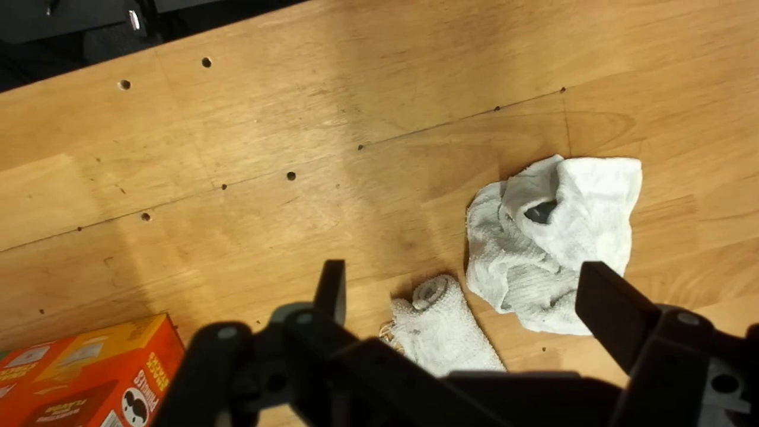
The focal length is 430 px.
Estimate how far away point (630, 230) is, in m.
0.472
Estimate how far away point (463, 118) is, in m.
0.437
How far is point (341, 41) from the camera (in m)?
0.407
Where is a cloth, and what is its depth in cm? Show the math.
Position in the image: (547, 217)
Edge pixels: (548, 332), (555, 155)
Size in pixels = √((555 − 548)² + (332 − 155)²) = 177 px
Actual size ≈ 18.3 cm
Depth = focal length × actual size ÷ size in pixels = 430 × 18.3 ÷ 177 = 44.5 cm
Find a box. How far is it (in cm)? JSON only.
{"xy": [85, 380], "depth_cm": 40.2}
